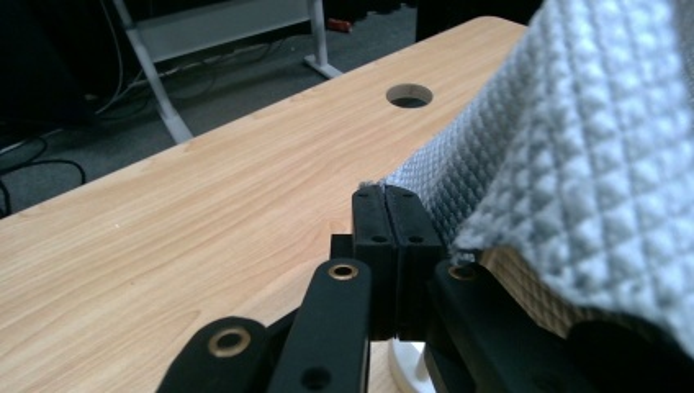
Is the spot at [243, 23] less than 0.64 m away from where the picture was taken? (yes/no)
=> No.
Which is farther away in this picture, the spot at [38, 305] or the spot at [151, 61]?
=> The spot at [151, 61].
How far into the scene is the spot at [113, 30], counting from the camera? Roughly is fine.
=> 1.4 m.
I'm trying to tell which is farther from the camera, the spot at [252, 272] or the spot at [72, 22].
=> The spot at [72, 22].
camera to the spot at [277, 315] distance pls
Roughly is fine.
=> 0.2 m.
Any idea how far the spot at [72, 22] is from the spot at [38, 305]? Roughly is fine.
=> 1.6 m.
